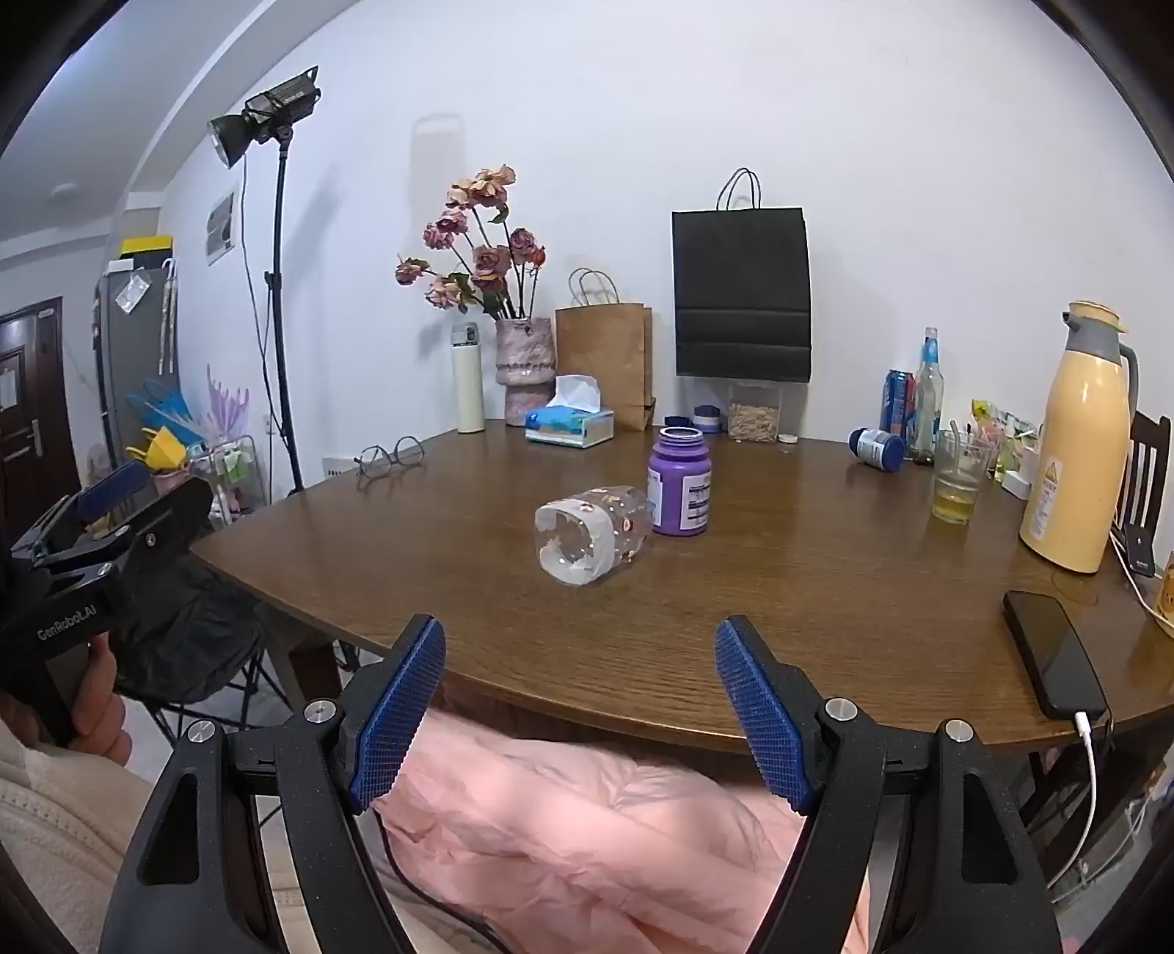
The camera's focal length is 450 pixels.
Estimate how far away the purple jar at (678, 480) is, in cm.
44.3
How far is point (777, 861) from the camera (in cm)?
18.1
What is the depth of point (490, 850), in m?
0.196
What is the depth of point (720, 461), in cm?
70.5
